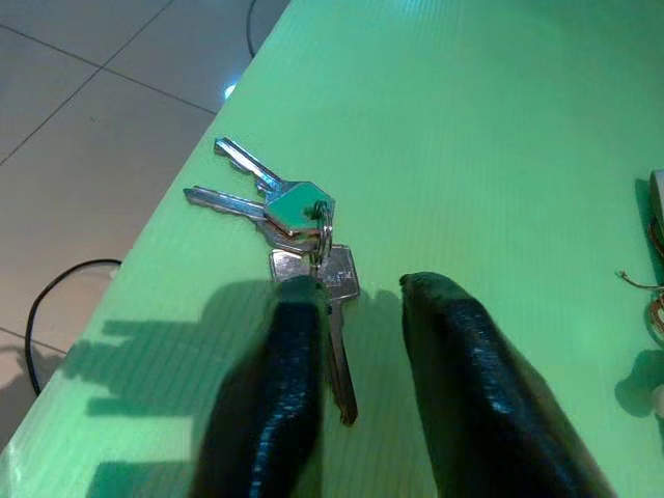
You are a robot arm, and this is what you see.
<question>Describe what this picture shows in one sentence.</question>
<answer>Two dark gripper fingers reach toward a bunch of keys on a ring, lying on a green surface above a tiled floor.</answer>
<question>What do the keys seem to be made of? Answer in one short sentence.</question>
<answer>They seem to be made of metal.</answer>
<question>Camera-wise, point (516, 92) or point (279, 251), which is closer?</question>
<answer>point (279, 251)</answer>
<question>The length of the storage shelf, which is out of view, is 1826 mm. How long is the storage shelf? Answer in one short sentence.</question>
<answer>The storage shelf is 1826 mm long.</answer>
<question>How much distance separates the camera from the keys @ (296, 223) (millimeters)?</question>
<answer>128 mm</answer>
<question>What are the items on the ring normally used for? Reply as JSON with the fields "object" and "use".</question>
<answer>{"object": "keys", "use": "opening and closing locks"}</answer>
